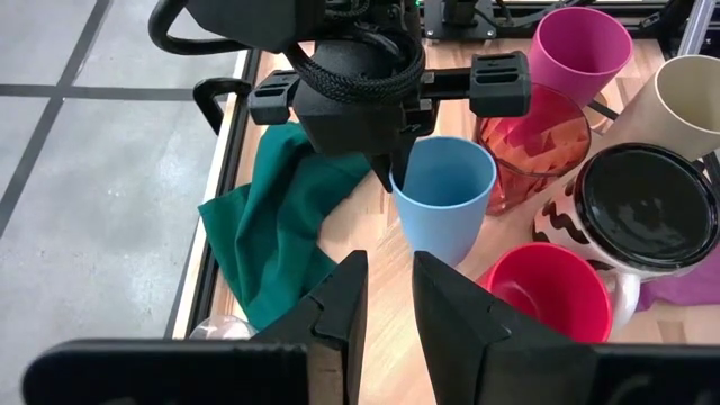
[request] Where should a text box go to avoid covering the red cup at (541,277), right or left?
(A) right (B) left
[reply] B
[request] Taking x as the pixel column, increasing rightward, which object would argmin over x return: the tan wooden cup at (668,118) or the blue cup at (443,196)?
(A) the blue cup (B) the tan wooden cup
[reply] A
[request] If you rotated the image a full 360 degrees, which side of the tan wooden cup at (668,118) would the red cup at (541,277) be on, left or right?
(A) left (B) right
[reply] A
